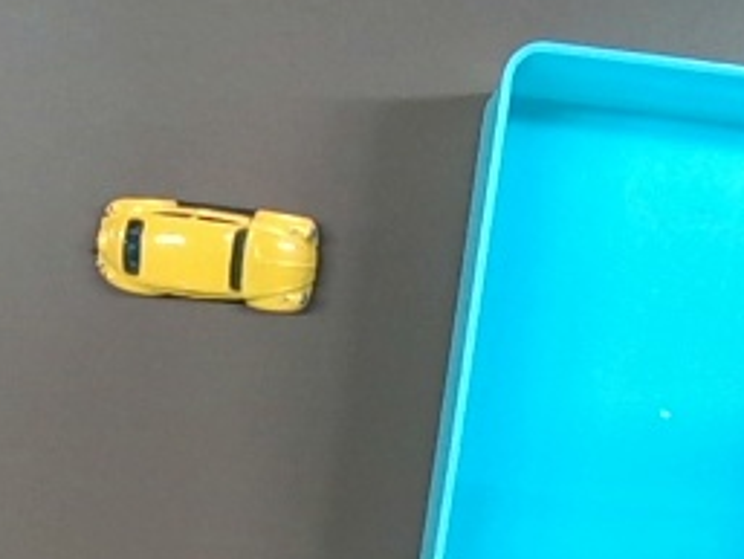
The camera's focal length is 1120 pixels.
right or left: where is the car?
Left.
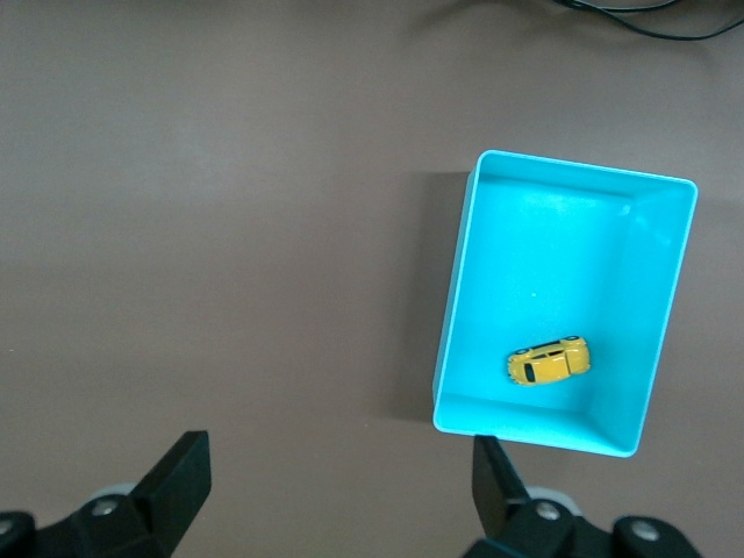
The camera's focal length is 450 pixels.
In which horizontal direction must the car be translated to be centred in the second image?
Left.
